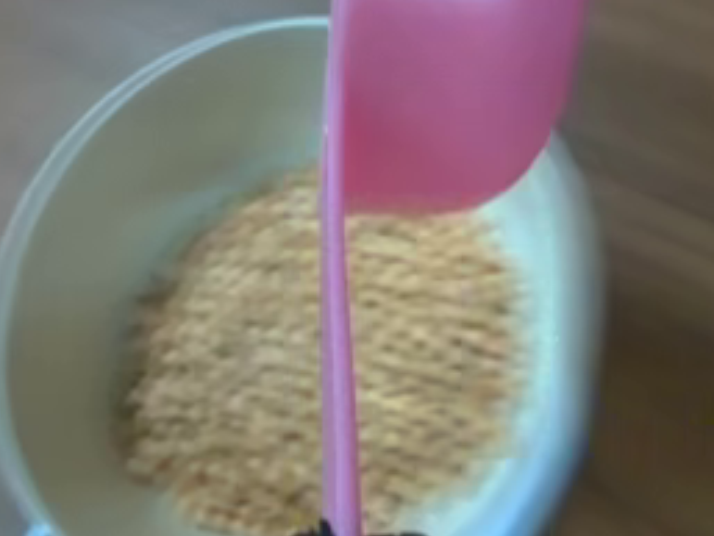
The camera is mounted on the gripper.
Checking: how far is pixel (176,490) from my camera right now? Reply in plain English.
The z-distance from the camera to pixel (176,490) is 281 mm.

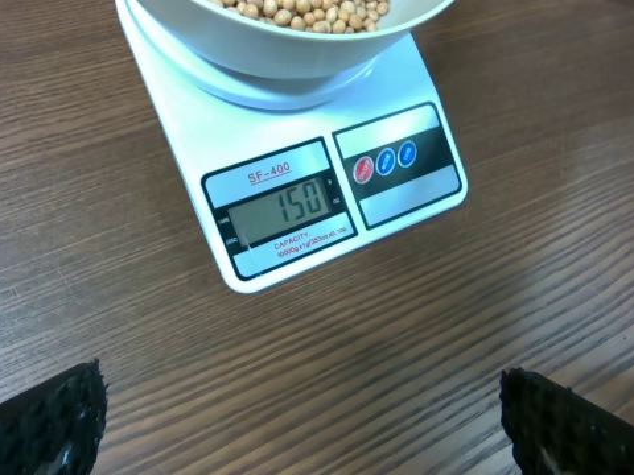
Checking: how far is the square white scale at pixel (399,178) from my camera right now? Reply in plain English.
The z-distance from the camera to the square white scale at pixel (399,178) is 238 mm.

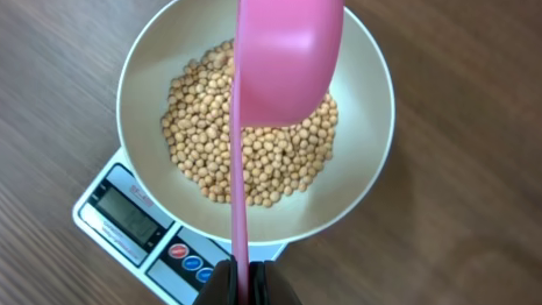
Checking: how far is the pink scoop at pixel (287,37) from my camera right now? Reply in plain English.
The z-distance from the camera to the pink scoop at pixel (287,37) is 110 mm.

